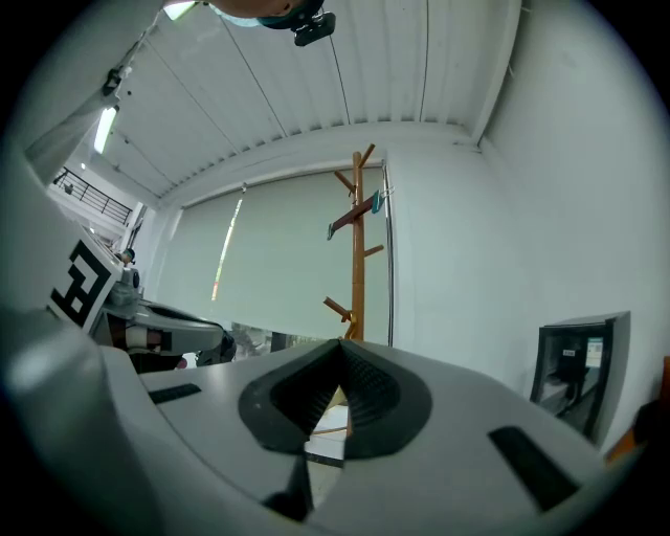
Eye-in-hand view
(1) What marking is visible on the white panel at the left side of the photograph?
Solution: The panel bears a blocky black-and-white pattern resembling a fiducial marker.
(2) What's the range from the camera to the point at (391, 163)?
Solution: Around 120.6 centimeters.
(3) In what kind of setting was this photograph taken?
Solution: It was taken indoors, in a room with white walls and a pale panelled ceiling.
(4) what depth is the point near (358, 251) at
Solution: It's about 42.3 centimeters away.
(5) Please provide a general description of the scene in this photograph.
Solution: A fisheye view looks past a grey gripper with dark, ridged fingers towards a wooden coat rack standing before a large pale blind. A dark-fronted cabinet stands to the right against a white wall, and a lit fixture is visible at the upper left. Part of a person's head appears at the top edge of the image.
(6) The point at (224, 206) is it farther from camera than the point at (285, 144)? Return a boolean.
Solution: true
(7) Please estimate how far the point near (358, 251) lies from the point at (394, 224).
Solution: 81.3 centimeters
